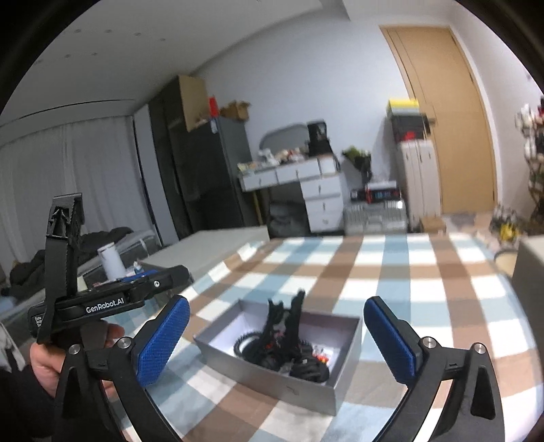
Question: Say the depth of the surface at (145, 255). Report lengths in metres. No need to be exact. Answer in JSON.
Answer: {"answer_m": 1.53}

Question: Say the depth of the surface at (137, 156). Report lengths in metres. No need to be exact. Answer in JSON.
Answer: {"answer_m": 2.64}

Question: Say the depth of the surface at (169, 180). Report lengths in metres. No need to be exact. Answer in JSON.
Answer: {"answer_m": 2.53}

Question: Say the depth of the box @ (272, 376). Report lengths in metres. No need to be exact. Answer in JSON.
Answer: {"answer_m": 0.16}

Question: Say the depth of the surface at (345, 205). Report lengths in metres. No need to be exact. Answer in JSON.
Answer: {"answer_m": 1.52}

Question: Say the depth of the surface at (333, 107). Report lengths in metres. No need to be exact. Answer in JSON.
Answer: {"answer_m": 1.77}

